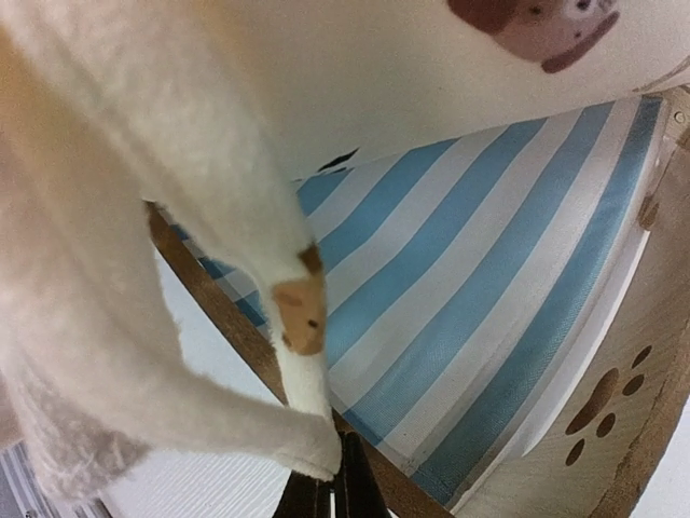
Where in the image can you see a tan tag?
[300, 312]

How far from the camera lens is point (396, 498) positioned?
10.9cm

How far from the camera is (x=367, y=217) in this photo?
0.221m

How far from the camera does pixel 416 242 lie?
20.4 centimetres

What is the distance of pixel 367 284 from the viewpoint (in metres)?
0.197

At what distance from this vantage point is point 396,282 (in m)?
0.193

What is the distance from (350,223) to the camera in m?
0.222

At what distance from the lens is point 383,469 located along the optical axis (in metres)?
0.119

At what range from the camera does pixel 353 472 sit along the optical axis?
0.072 m
